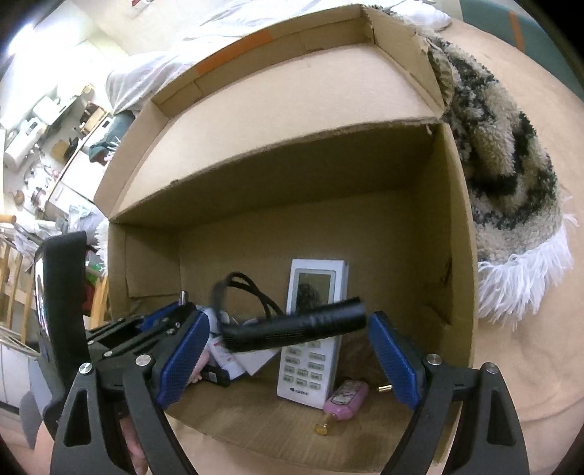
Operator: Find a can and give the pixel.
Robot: Can't see any can
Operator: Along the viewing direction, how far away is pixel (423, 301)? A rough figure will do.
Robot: ~15cm
